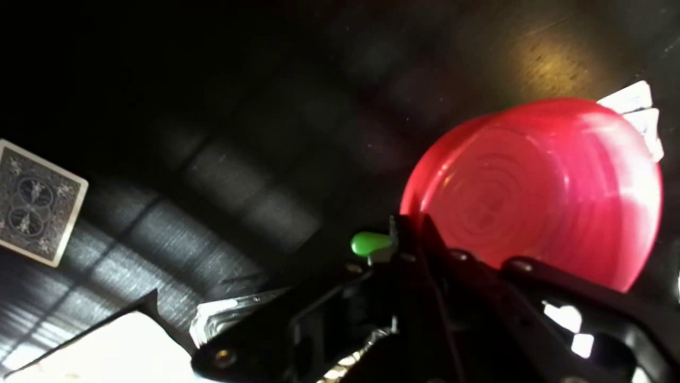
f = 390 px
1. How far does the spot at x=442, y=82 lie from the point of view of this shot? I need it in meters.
0.269
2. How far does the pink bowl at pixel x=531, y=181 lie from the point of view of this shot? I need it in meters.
0.194
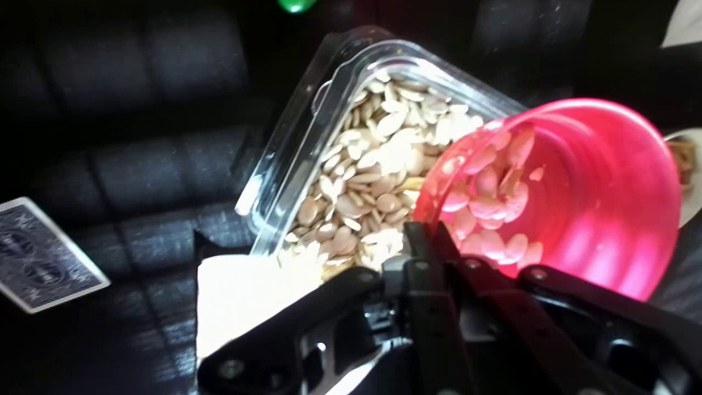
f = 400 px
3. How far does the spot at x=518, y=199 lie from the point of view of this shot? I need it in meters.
0.199
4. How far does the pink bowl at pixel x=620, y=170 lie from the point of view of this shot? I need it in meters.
0.181
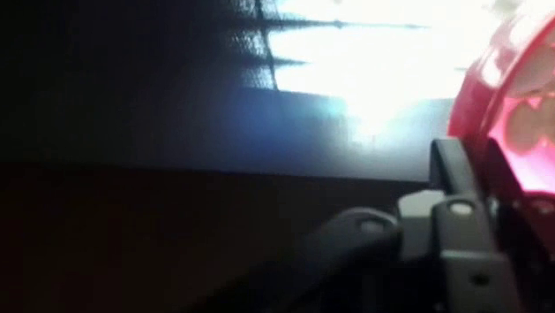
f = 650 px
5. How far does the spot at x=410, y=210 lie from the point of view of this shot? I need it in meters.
0.134
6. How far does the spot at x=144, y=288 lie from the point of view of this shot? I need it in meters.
1.089
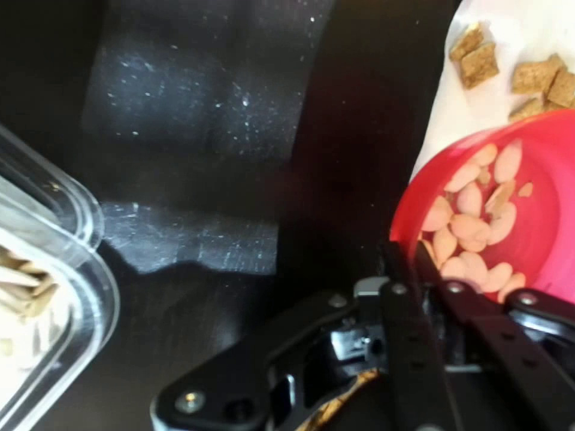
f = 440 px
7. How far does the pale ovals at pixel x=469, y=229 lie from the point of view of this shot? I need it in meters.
0.202
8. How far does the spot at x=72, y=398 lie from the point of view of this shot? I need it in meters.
0.237
